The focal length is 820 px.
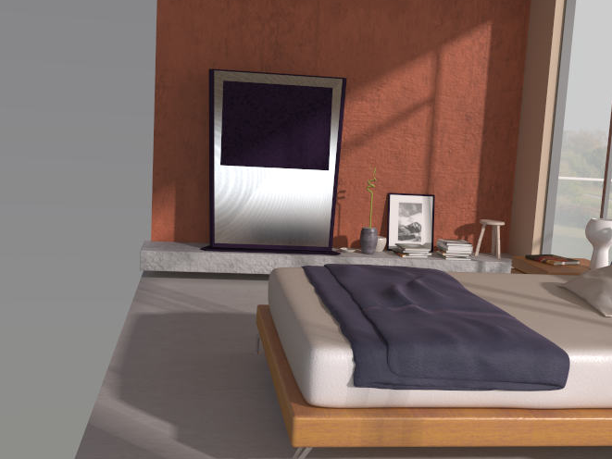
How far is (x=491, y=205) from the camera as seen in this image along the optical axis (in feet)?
26.4

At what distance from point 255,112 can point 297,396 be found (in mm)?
4257

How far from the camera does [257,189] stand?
7288 mm

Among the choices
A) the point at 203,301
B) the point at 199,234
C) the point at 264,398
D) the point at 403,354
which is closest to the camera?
the point at 403,354

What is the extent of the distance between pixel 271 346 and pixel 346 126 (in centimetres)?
402

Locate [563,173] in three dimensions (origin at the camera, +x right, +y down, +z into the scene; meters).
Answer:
(7.57, -1.65, 24.03)

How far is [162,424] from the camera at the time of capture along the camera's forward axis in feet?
12.5

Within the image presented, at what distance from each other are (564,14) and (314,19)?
2240mm

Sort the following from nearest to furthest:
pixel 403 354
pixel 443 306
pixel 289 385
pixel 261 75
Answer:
pixel 403 354 < pixel 289 385 < pixel 443 306 < pixel 261 75

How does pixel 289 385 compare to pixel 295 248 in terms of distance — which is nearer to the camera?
pixel 289 385

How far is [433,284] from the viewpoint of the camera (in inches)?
174

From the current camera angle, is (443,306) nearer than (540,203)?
Yes

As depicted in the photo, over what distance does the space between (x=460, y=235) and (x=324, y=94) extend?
1.99 metres

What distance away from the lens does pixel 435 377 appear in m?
3.21

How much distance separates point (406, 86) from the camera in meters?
7.80

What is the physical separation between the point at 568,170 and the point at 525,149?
17.1 metres

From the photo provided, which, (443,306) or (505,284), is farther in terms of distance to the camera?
(505,284)

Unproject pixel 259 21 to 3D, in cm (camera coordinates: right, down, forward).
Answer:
(-42, -189, 755)

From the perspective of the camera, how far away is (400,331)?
335 centimetres

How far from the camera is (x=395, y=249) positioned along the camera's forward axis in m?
7.70

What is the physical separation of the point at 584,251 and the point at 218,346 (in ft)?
67.6

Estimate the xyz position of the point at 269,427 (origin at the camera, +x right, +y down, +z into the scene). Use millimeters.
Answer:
(-170, 931, 3844)

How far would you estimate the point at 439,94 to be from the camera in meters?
7.85
